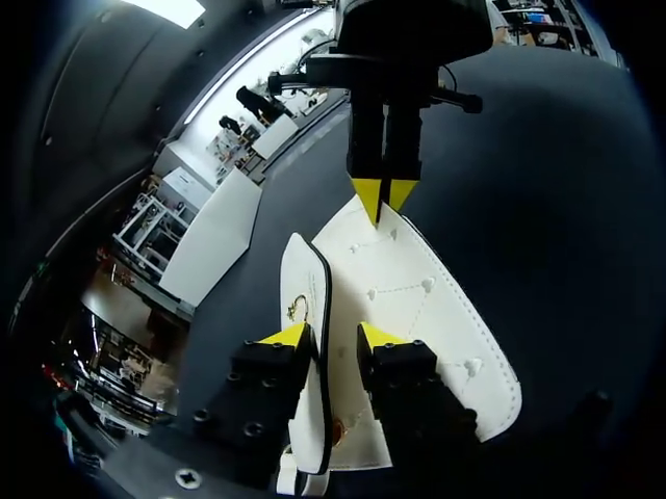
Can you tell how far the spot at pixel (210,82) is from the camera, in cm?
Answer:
358.1 cm.
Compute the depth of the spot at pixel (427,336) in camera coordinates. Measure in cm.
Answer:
9.4 cm.
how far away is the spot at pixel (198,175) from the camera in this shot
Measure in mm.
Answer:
4752 mm.
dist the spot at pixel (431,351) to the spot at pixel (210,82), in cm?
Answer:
613.9 cm.
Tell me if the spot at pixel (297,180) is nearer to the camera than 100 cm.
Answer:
Yes.
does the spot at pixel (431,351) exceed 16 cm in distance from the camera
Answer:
No.
